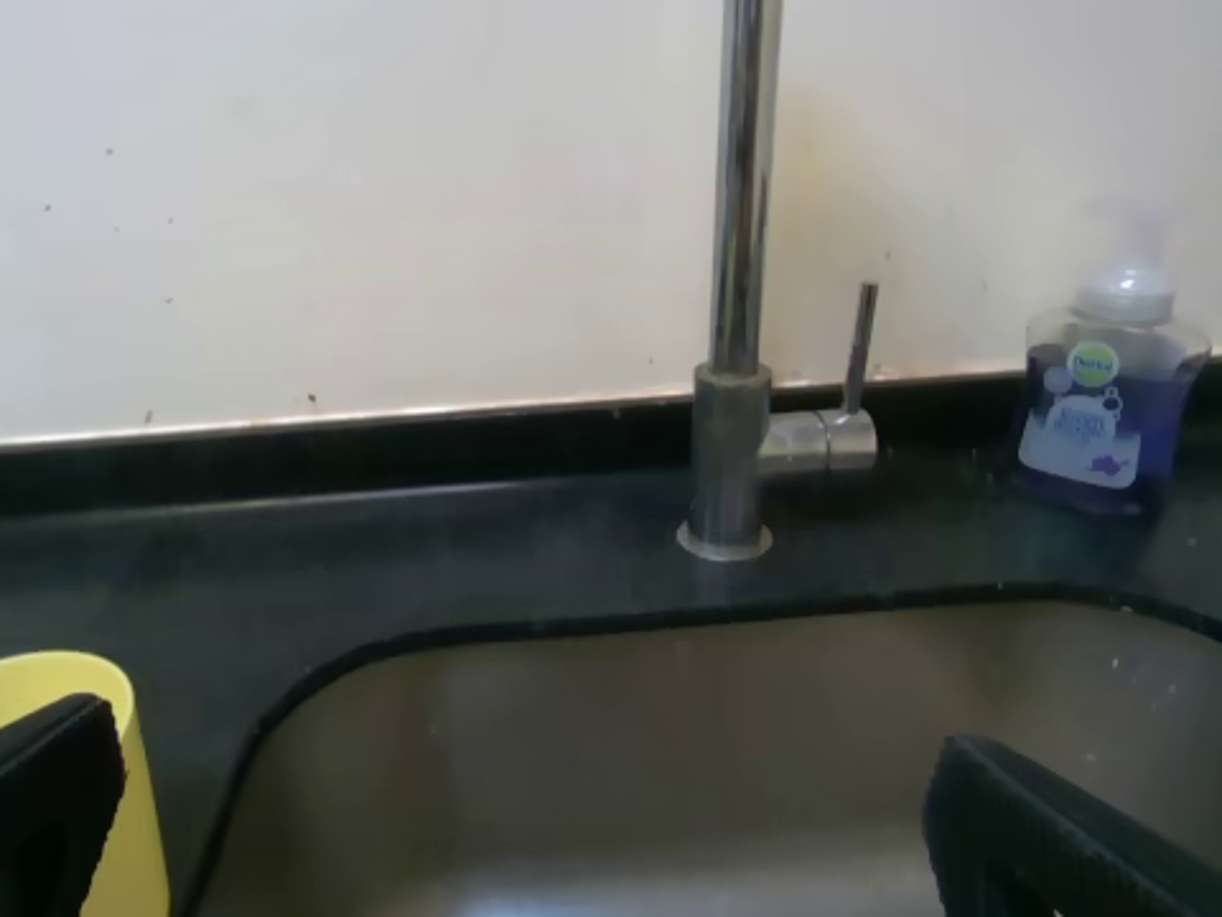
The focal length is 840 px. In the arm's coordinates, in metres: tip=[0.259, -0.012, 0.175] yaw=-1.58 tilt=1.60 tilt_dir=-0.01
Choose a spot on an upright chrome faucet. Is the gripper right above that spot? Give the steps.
Upright chrome faucet: at (737, 281)
Where the gripper would land: below the picture
Gap right in the picture ≈ 0.090 m
Gap up in the picture ≈ 0.309 m
Picture right, in the arm's axes = (cos(yaw), sin(yaw)) = (cos(-1.58), sin(-1.58)) = (-0.009, -1.000)
Picture up, in the arm's axes = (-sin(yaw), cos(yaw)) = (1.000, -0.009)
Move = gap right × picture right + gap up × picture up = 0.090 × (-0.009, -1.000) + 0.309 × (1.000, -0.009) = (0.308, -0.093) m
New position = tip + move = (0.259, -0.012) + (0.308, -0.093) = (0.567, -0.105) m
Distance to move = √(0.308² + (-0.093)²) = 0.322 m
Lined up (within 0.02 m)? 0.322 ≥ 0.02, so no
